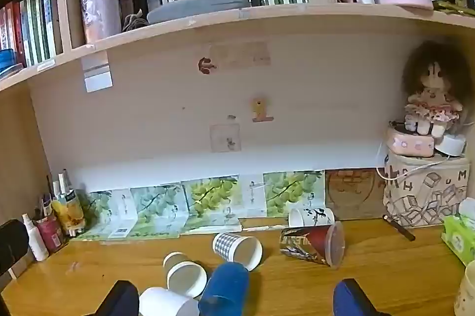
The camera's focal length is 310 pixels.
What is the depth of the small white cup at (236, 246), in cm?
61.4
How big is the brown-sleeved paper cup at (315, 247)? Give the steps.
Real size ≈ 12.3 cm
Edge pixels: (281, 252), (344, 243)
Size in pixels = √((344 - 281)² + (252 - 243)²) = 64 px
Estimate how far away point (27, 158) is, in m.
0.70
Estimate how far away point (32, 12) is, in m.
0.45
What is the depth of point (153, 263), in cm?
63.7
